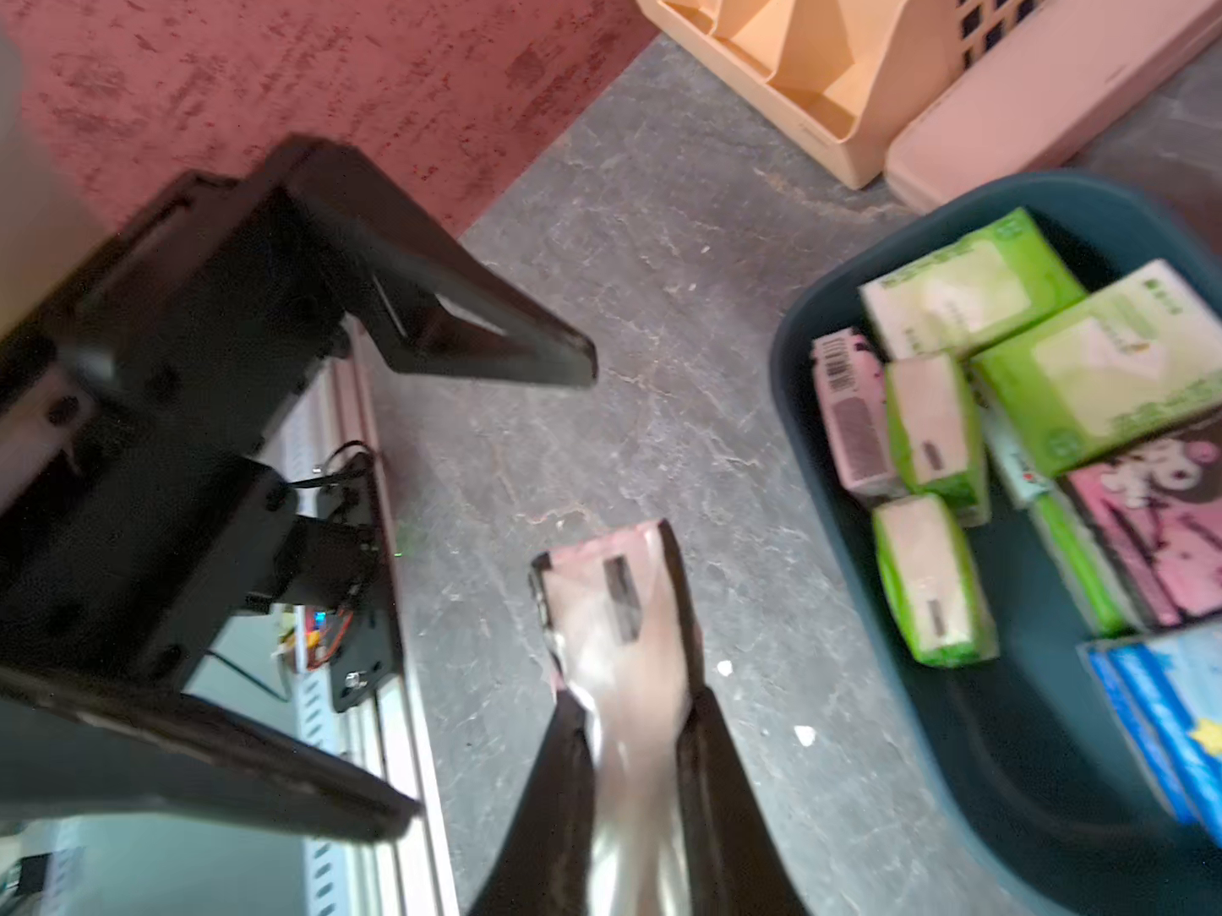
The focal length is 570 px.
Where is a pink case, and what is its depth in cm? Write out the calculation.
Position in the image: (1142, 9)
Edge pixels: (1021, 22), (1108, 125)
Apparent size = √((1108 - 1021)² + (125 - 22)²) = 135 px
Real size ≈ 7.2 cm
Depth = focal length × real size / apparent size = 570 × 7.2 / 135 = 30.4 cm
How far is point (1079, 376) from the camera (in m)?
0.218
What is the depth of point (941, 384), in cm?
22.7
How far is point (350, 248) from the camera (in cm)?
13.7
